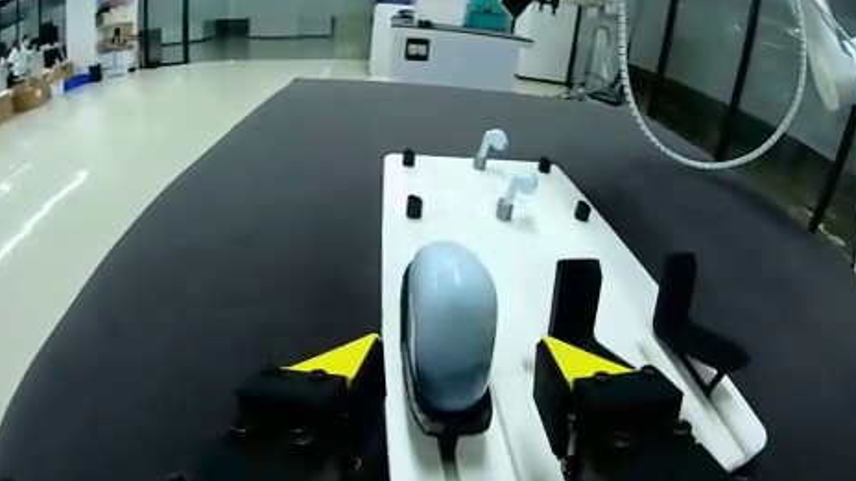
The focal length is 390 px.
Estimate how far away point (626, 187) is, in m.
0.36
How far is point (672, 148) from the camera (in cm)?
54.1
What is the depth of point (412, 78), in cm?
250.6
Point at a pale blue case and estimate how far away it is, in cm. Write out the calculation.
Pixel: (447, 330)
Opposite edges: (406, 325), (495, 328)
Size in the image = √((495 - 406)² + (328 - 325)²) = 89 px
Actual size ≈ 2.4 cm
Depth = focal length × actual size / size in the image = 390 × 2.4 / 89 = 10.5 cm
